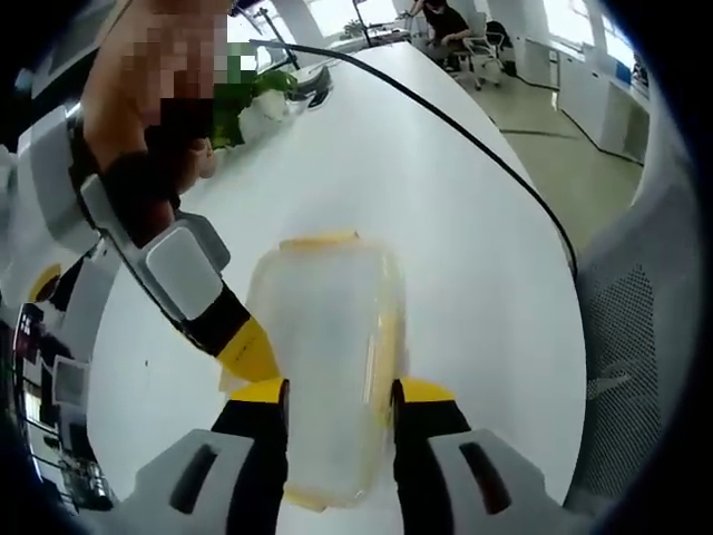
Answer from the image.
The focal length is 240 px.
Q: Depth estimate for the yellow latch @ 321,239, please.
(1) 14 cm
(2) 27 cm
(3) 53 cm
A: 2
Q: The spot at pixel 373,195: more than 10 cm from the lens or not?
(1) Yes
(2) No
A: 1
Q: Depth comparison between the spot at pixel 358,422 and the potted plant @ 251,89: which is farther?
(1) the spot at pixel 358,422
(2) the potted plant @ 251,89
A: 2
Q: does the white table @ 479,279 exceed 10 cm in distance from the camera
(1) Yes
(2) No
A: 1
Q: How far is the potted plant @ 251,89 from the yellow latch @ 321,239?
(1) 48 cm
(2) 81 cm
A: 1
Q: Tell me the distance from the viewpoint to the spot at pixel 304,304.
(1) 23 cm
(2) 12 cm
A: 1
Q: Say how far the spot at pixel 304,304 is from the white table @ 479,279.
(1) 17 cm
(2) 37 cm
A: 1
